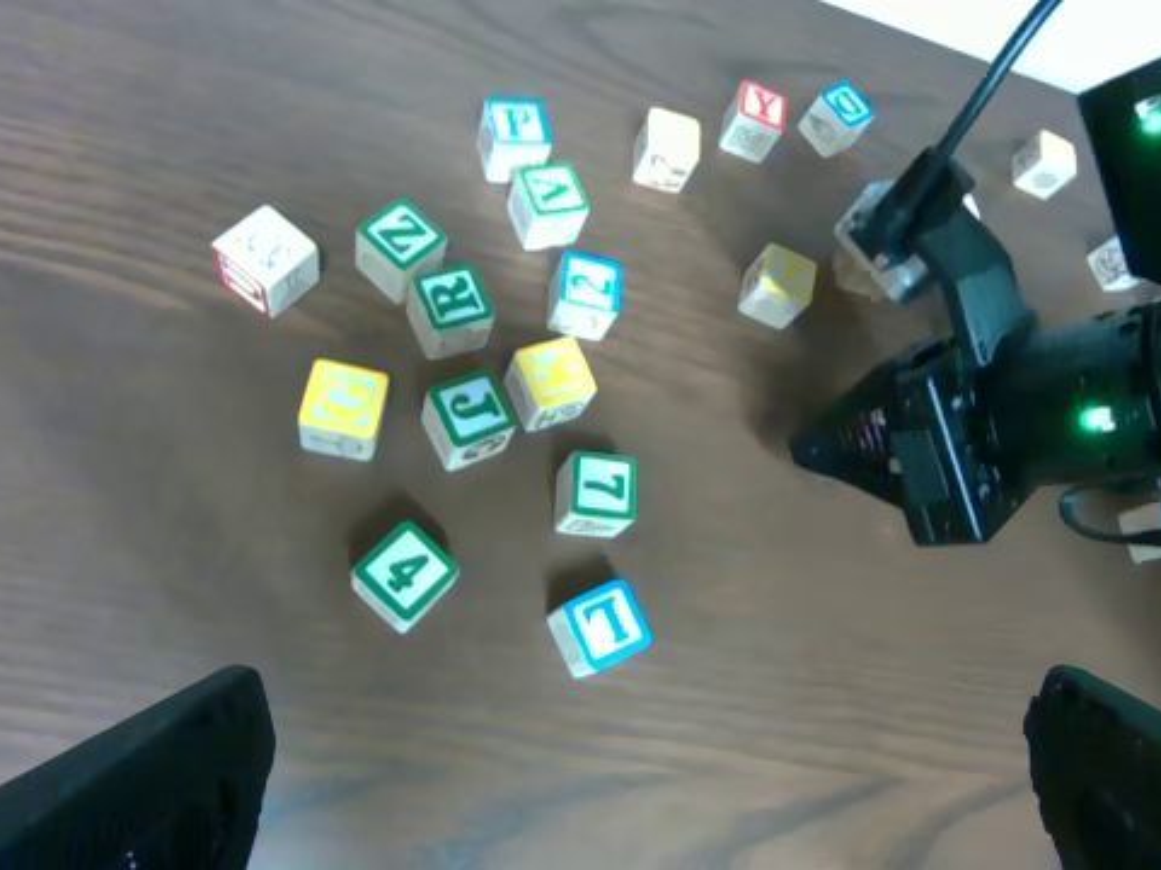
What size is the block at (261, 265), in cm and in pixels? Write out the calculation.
Actual size ≈ 3.9 cm
Opposite edges: (236, 291), (298, 229)
Size in the image = √((298 − 236)² + (291 − 229)²) = 88 px
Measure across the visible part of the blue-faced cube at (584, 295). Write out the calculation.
Actual size ≈ 3.4 cm
Opposite edges: (553, 288), (621, 305)
Size in the image = √((621 − 553)² + (305 − 288)²) = 70 px
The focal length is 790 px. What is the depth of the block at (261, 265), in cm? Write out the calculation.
Distance = focal length × actual size ÷ size in the image = 790 × 3.9 ÷ 88 = 35.0 cm
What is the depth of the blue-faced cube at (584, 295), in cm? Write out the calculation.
Distance = focal length × actual size ÷ size in the image = 790 × 3.4 ÷ 70 = 38.4 cm
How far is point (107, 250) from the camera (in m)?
0.343
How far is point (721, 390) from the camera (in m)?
0.424
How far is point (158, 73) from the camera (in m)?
0.382
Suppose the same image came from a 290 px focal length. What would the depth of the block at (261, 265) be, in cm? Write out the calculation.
Distance = focal length × actual size ÷ size in the image = 290 × 3.9 ÷ 88 = 12.9 cm
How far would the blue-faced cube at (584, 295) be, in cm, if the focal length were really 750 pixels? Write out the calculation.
Distance = focal length × actual size ÷ size in the image = 750 × 3.4 ÷ 70 = 36.4 cm
